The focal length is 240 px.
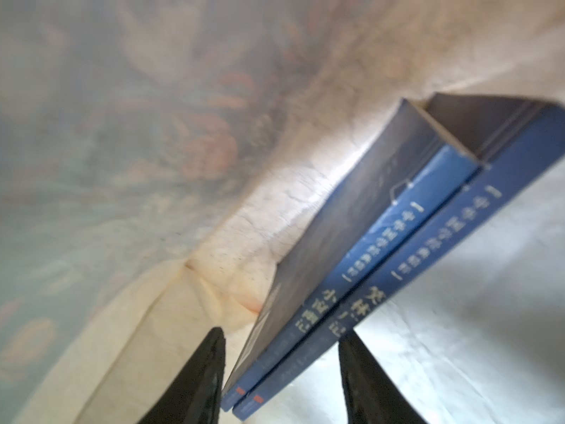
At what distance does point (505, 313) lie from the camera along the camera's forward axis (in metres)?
0.139

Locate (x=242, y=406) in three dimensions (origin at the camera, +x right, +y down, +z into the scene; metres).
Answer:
(-0.020, 0.088, 0.117)

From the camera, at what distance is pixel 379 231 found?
2.76 inches

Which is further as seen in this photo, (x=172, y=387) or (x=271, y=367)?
(x=271, y=367)

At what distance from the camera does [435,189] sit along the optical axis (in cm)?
6.2

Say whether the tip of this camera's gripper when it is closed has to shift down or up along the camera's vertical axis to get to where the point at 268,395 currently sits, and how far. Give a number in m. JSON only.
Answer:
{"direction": "down", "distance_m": 0.031}

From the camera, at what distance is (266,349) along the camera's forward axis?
3.99 inches

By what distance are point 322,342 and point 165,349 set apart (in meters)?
0.153

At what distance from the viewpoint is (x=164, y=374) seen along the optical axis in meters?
0.176

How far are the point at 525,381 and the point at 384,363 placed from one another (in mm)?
75

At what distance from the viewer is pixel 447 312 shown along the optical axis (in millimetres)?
158

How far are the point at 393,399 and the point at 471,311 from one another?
12.4cm

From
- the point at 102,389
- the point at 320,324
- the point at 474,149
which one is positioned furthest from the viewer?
the point at 102,389

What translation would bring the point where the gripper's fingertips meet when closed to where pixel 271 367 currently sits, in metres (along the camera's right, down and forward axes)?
(-0.005, 0.014, 0.008)

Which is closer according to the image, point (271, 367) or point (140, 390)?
point (271, 367)

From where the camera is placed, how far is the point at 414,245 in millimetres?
68

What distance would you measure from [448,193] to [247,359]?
11.1cm

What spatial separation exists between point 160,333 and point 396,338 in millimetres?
181

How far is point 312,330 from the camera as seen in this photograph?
3.56 inches

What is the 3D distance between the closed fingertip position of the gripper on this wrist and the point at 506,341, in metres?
0.135

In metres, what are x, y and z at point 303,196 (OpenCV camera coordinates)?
(0.016, -0.011, 0.180)

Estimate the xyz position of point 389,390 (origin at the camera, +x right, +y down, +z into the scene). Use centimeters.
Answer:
(2.9, 4.6, 6.6)

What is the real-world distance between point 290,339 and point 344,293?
0.031 meters

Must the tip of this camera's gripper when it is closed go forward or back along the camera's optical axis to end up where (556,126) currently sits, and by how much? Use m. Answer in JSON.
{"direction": "back", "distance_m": 0.044}

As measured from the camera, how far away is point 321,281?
8.3cm

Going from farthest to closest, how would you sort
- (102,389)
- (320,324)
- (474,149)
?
1. (102,389)
2. (320,324)
3. (474,149)
